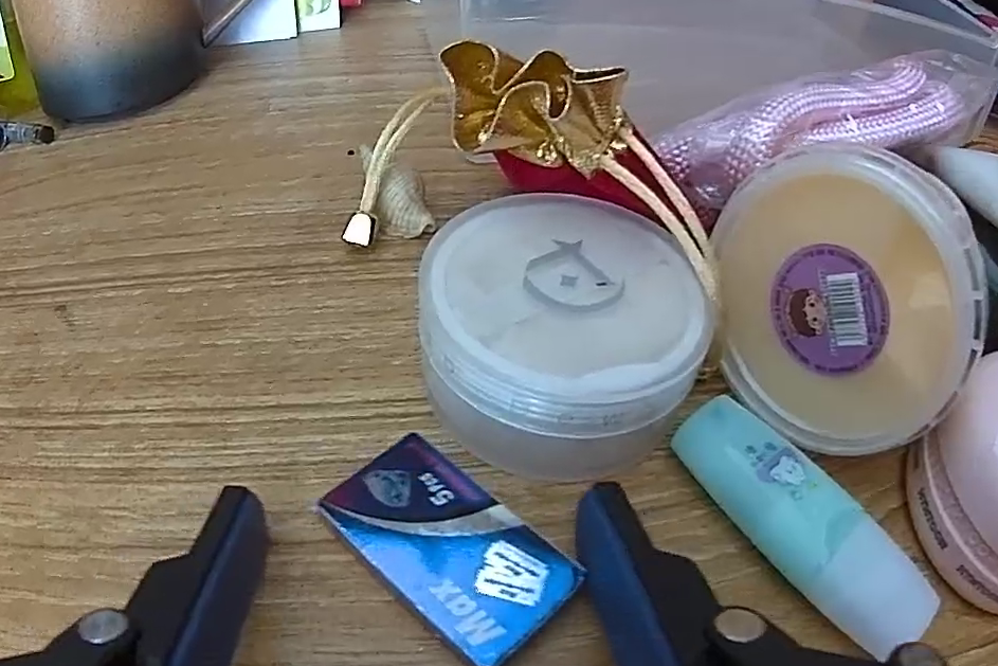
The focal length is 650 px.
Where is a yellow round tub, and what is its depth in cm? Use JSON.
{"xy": [853, 298], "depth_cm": 11.6}
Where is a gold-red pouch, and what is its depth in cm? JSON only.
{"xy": [541, 107], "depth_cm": 13.4}
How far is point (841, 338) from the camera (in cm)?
11.9
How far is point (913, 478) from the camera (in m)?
0.120
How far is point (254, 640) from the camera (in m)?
0.109
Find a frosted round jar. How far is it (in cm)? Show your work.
Pixel: (562, 335)
Edges: (418, 337), (711, 337)
Span in the image = 711 - 418 = 293 px
Physical span: about 6.0 cm
Distance = focal length * physical span / span in the image = 650 * 6.0 / 293 = 13.3 cm
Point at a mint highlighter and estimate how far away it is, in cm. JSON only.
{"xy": [805, 531], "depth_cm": 10.7}
